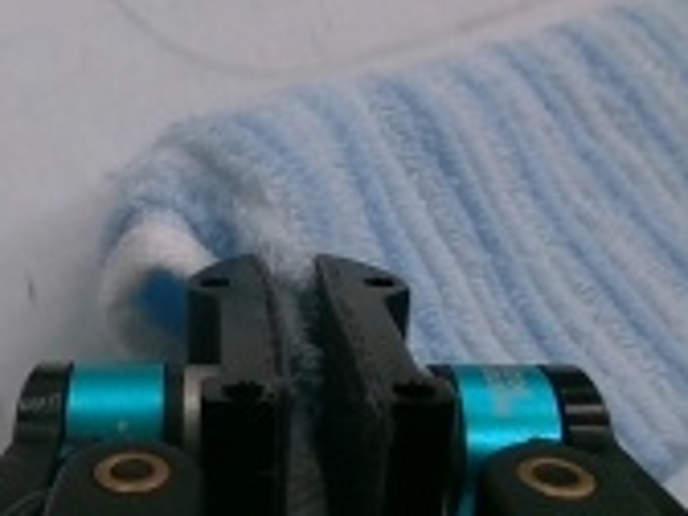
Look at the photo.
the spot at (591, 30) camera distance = 21.1 cm
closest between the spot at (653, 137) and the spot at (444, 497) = the spot at (444, 497)
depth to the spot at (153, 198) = 11.8 cm
